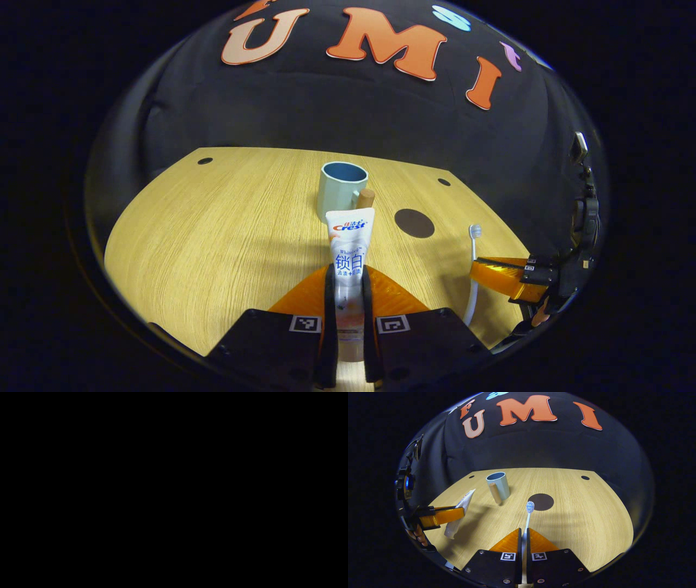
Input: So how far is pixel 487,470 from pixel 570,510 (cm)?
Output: ~70.3 cm.
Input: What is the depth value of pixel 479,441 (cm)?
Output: ~51.1 cm.
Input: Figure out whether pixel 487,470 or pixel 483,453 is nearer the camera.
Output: Pixel 483,453.
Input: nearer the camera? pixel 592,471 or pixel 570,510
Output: Pixel 570,510.
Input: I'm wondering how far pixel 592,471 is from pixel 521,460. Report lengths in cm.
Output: ~52.0 cm.
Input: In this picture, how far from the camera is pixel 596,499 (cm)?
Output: ~24.9 cm.
